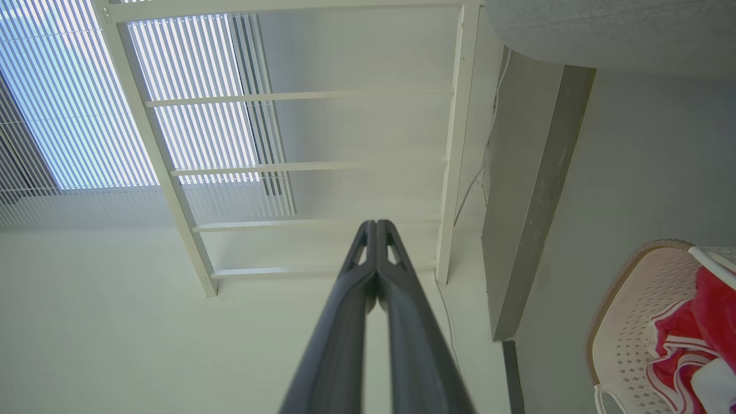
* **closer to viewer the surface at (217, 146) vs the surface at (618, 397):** The surface at (618, 397).
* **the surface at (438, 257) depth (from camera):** 99.6 cm.
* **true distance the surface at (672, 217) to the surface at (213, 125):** 110.2 cm.
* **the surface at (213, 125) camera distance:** 86.5 cm.
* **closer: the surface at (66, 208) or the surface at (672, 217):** The surface at (672, 217).
